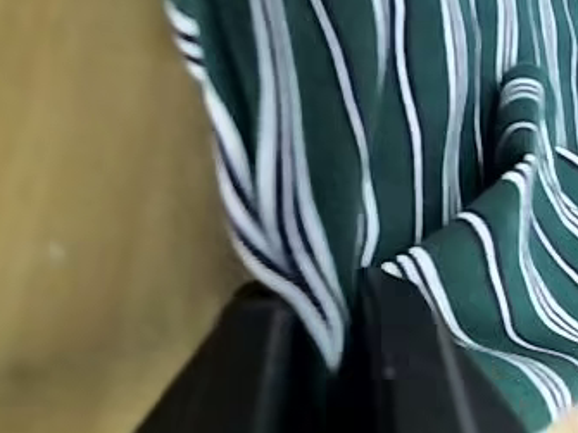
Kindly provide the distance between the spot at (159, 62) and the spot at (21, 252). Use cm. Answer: About 5.1cm apart.
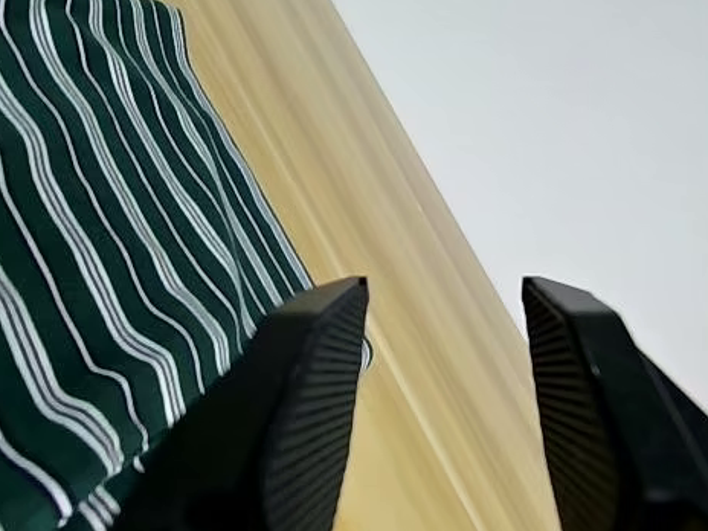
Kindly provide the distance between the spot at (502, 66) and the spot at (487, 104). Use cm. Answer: About 5.2cm apart.
